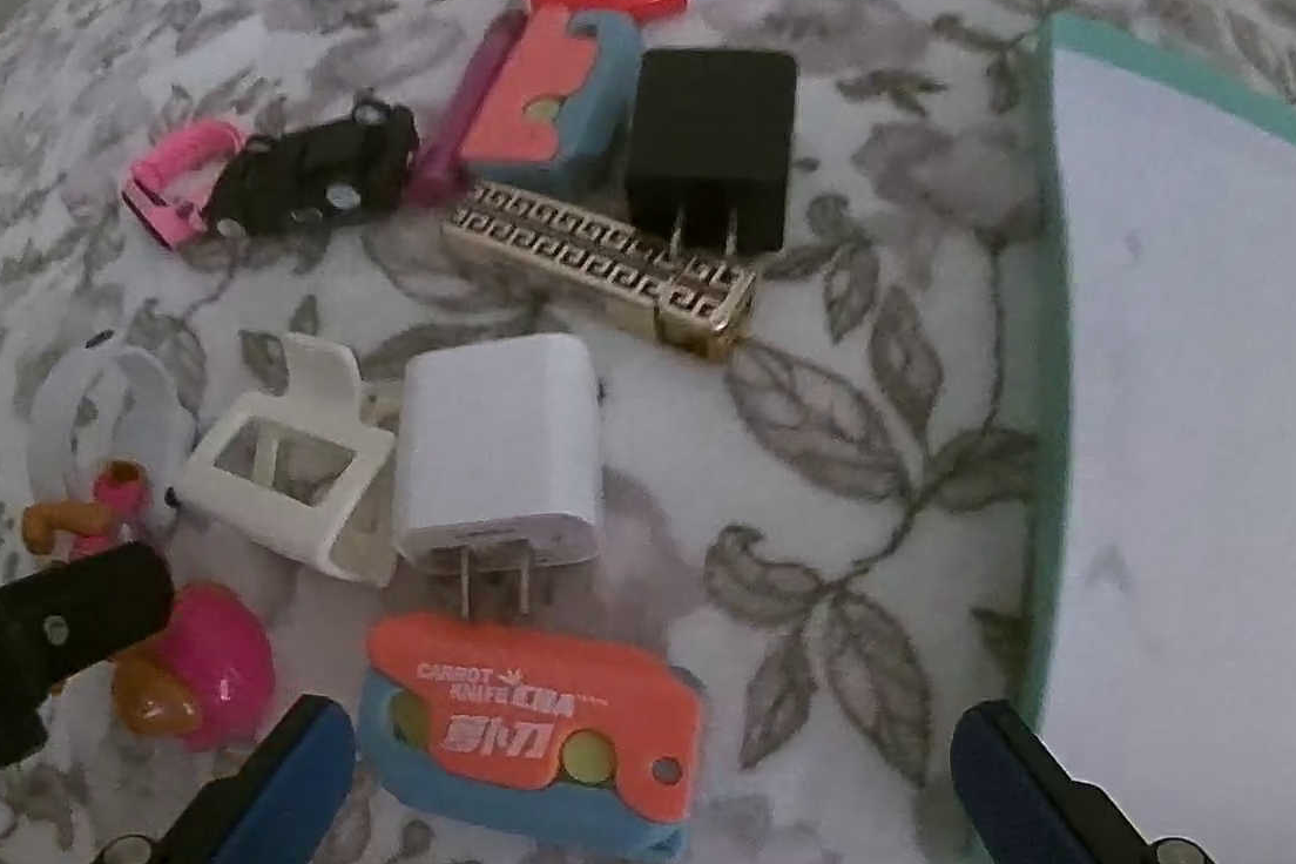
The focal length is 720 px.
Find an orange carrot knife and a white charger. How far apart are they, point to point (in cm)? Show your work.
Orange carrot knife: at (535, 744), depth ≈ 13.0 cm
White charger: at (506, 468), depth ≈ 13.9 cm
Gap across the image ≈ 5.3 cm
Depth gap = 13.9 - 13.0 = 0.9 cm
Straight-line distance = √(gap across the image² + depth gap²) = √(5.3² + 0.9²) = 5.4 cm
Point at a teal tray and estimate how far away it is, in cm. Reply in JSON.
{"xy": [1057, 369], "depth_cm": 13.9}
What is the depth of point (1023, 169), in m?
0.18
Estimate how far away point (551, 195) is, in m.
0.18
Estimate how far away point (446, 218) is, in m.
0.20
